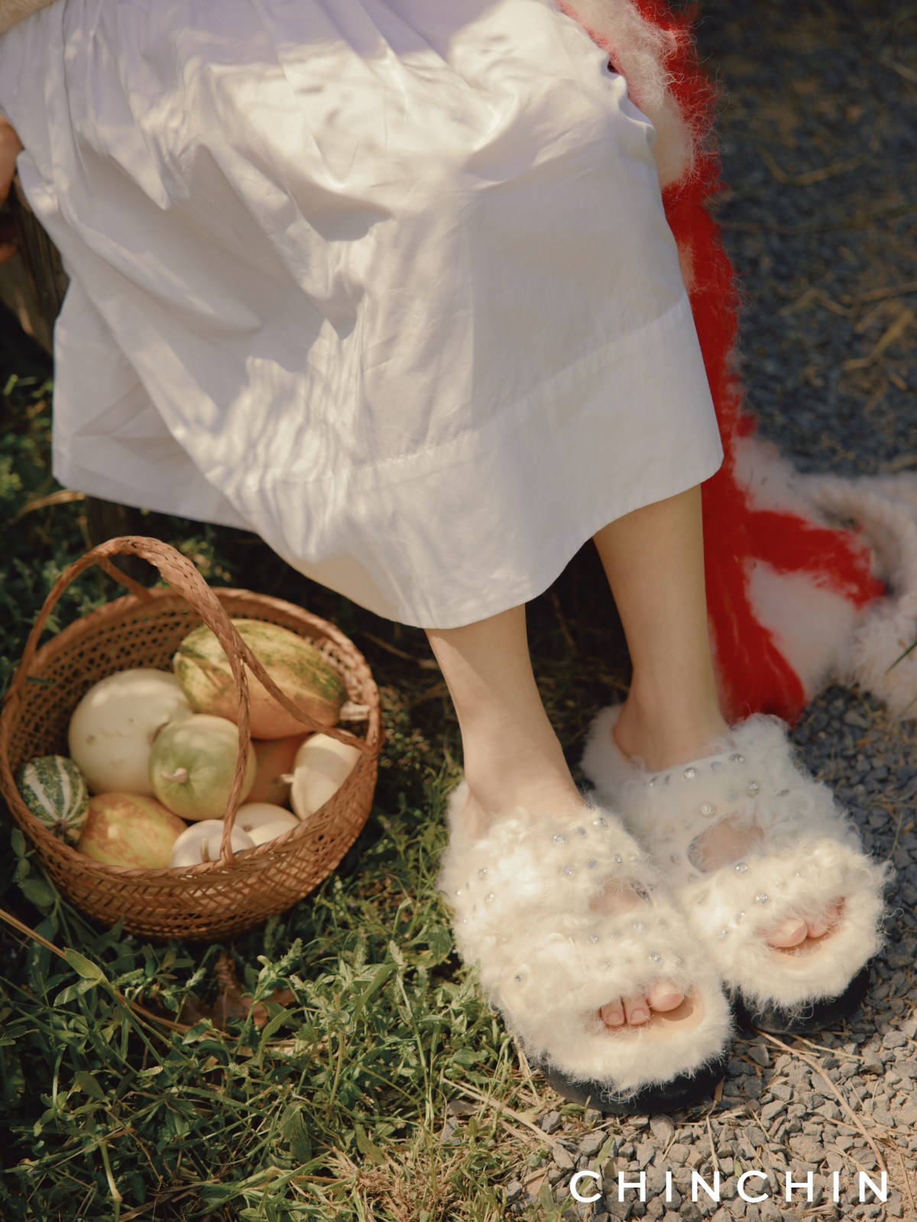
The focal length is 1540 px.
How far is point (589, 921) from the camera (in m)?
0.861
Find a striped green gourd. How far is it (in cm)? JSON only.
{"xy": [55, 795], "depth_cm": 94.2}
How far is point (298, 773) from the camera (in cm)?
98.5
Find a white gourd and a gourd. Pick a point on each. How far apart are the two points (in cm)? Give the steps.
White gourd: at (122, 728), depth: about 98.8 cm
Gourd: at (280, 666), depth: about 99.8 cm
Gap across the image: about 10.7 cm
Depth gap = 99.8 - 98.8 = 1.0 cm
Distance = sqrt(gap across the image^2 + depth gap^2) = sqrt(10.7^2 + 1.0^2) = 10.7 cm
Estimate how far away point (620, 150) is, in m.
0.819
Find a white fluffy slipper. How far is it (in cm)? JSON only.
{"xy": [584, 956], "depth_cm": 85.4}
